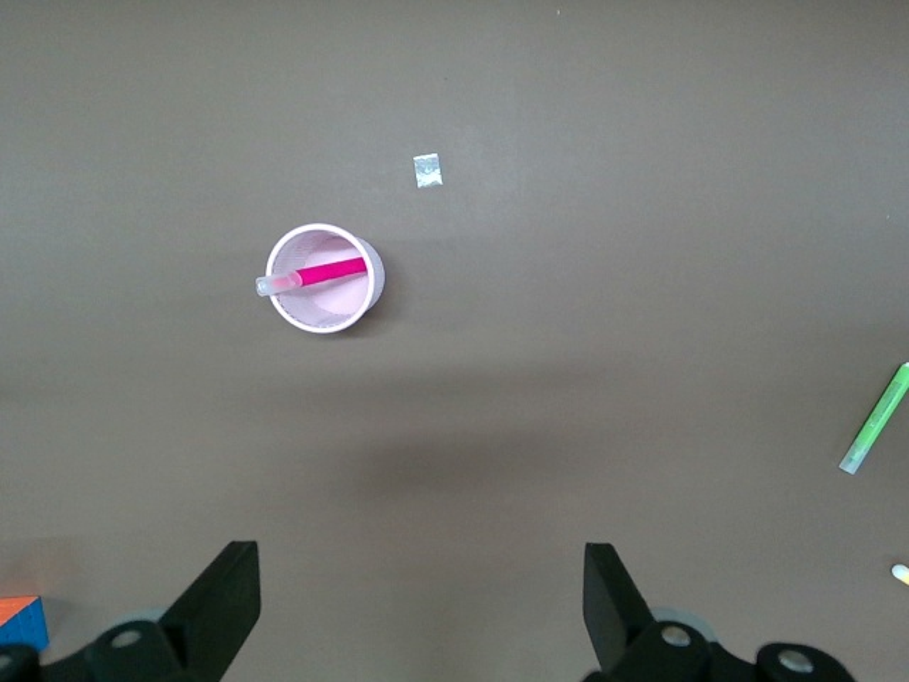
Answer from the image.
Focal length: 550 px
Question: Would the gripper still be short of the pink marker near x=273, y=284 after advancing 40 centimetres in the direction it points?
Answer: No

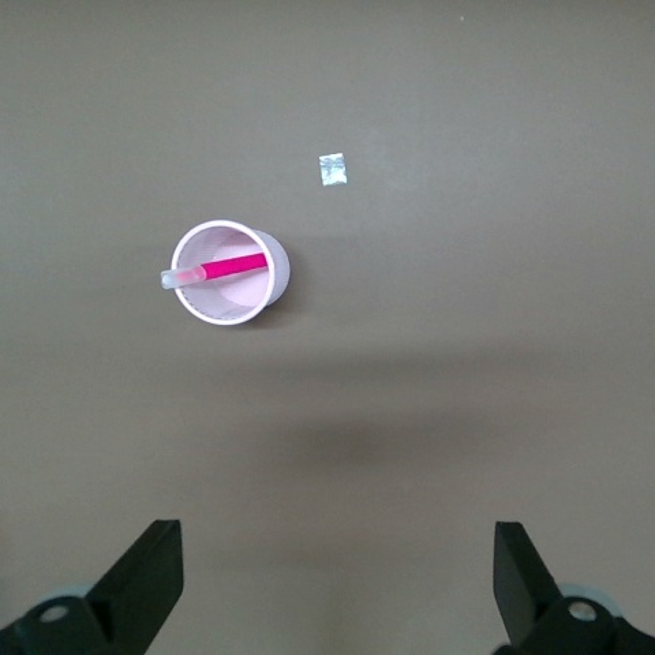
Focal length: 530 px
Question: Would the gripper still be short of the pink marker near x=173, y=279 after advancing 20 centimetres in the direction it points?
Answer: Yes

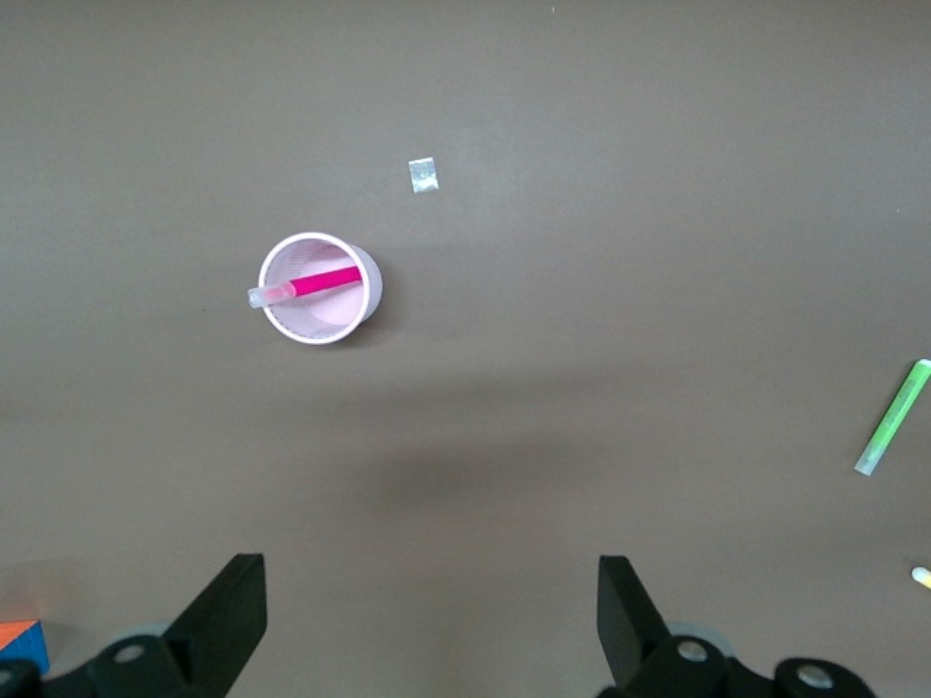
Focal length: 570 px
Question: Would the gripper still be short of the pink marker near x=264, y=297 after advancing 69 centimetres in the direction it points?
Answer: No

